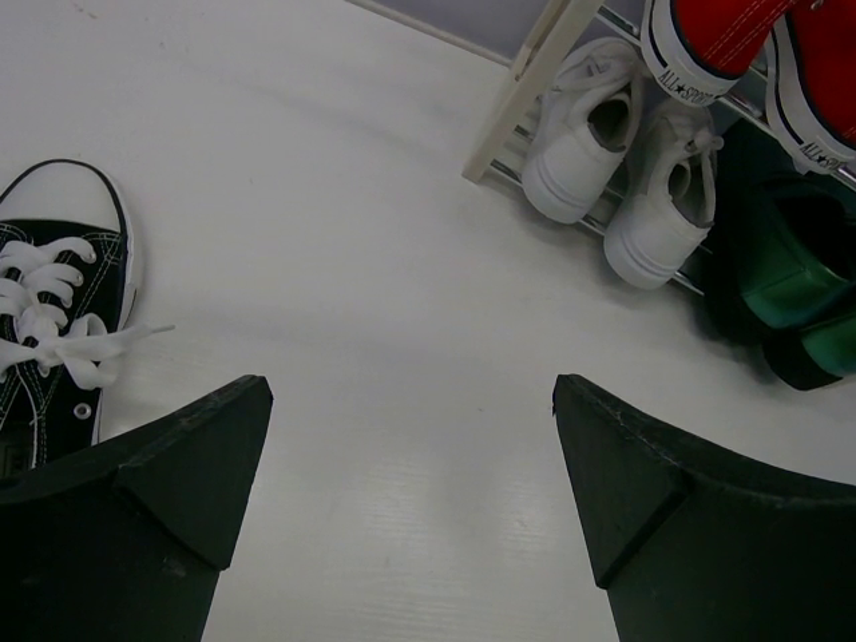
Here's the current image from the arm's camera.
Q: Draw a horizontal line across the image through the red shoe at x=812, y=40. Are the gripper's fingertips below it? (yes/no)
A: yes
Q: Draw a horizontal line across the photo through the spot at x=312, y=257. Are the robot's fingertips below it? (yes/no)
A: yes
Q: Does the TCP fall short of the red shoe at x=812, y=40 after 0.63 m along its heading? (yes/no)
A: no
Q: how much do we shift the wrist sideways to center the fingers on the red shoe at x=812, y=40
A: right: 0.255 m
